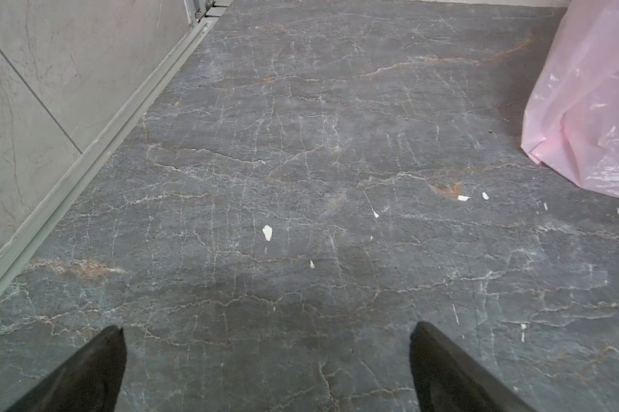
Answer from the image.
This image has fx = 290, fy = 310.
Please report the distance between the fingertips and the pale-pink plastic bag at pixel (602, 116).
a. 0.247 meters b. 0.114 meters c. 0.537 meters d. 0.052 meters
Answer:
a.
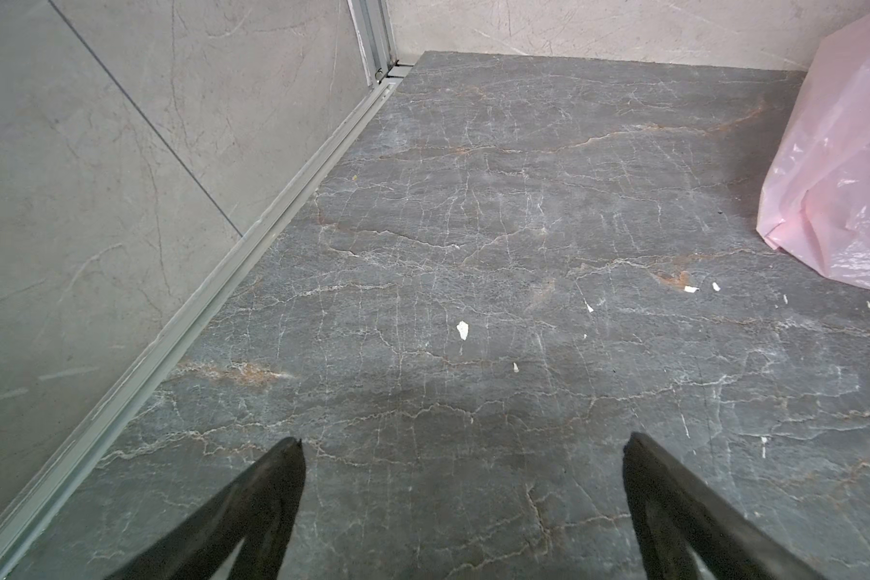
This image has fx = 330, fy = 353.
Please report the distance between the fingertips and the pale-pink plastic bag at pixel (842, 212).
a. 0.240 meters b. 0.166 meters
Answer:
a.
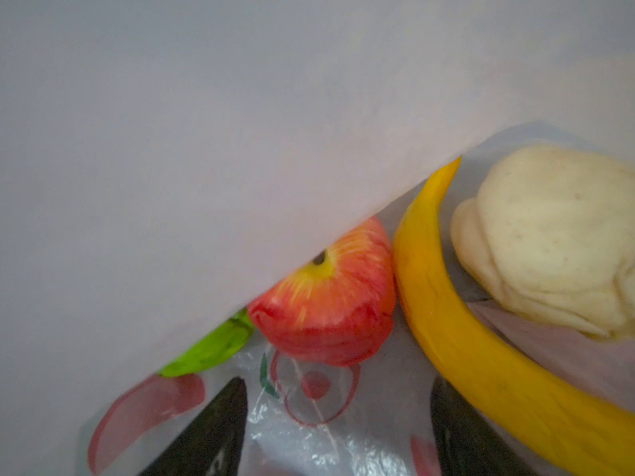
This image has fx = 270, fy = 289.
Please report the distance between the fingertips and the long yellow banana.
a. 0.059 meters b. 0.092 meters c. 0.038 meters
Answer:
b.
